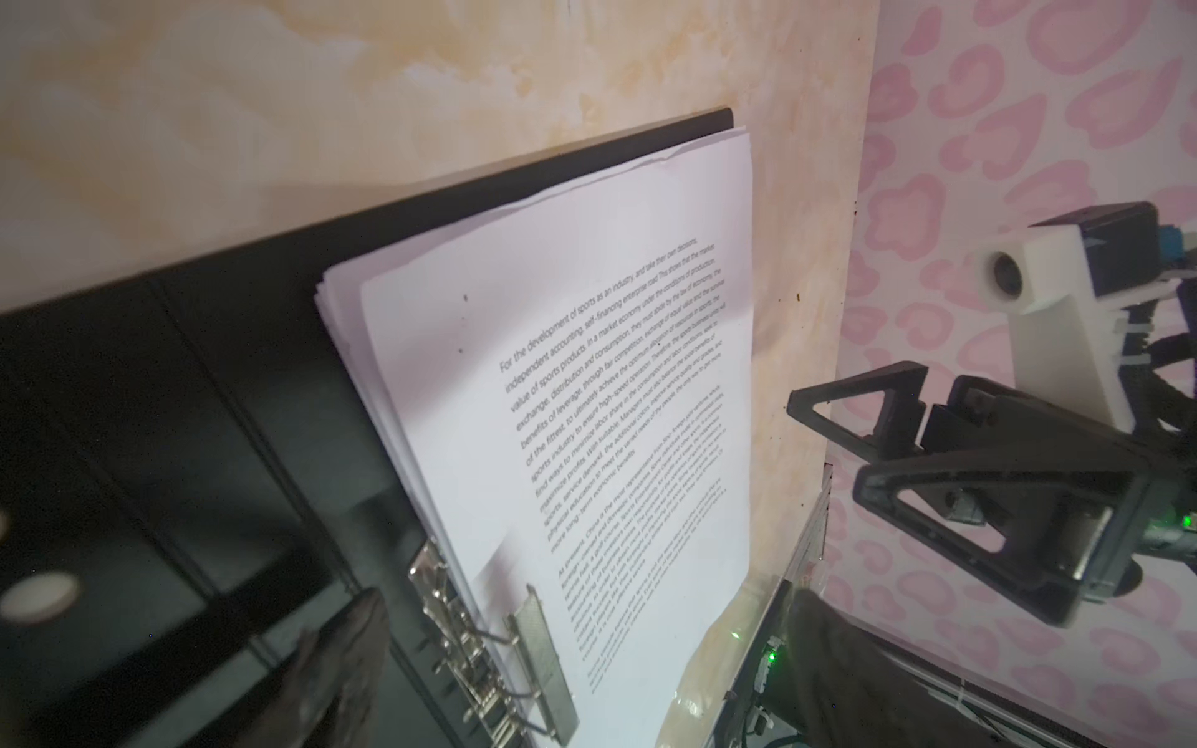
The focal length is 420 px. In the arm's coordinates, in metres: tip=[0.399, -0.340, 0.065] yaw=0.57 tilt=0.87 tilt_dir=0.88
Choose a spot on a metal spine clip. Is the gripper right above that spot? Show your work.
Metal spine clip: pixel (467, 661)
Going straight down, the gripper lands at: (463, 535)
Gap right in the picture ≈ 0.002 m
Gap up in the picture ≈ -0.045 m
Picture right, in the arm's axes = (cos(yaw), sin(yaw)) = (cos(0.57), sin(0.57)) = (0.842, 0.540)
Picture up, in the arm's axes = (-sin(yaw), cos(yaw)) = (-0.540, 0.842)
Move = gap right × picture right + gap up × picture up = 0.002 × (0.842, 0.540) + (-0.045) × (-0.540, 0.842) = (0.026, -0.037) m
Target = tip + move = (0.399, -0.340) + (0.026, -0.037) = (0.425, -0.377) m
Distance to move = √(0.026² + (-0.037)²) = 0.045 m
Lined up (within 0.02 m)? 0.045 ≥ 0.02, so no
